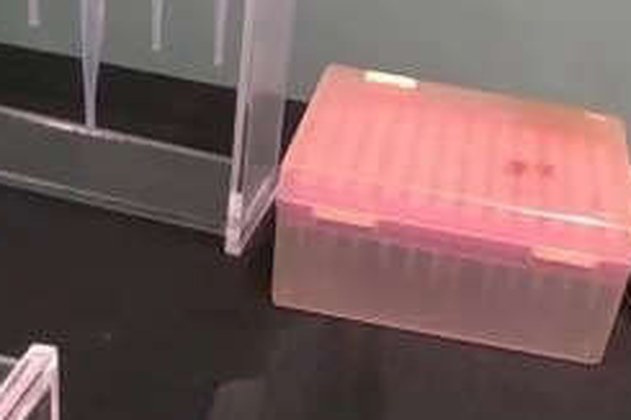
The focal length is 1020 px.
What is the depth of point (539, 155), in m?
0.36
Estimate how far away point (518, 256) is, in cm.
33.6
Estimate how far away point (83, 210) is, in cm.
37.6
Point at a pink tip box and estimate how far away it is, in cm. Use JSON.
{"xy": [454, 212], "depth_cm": 33.3}
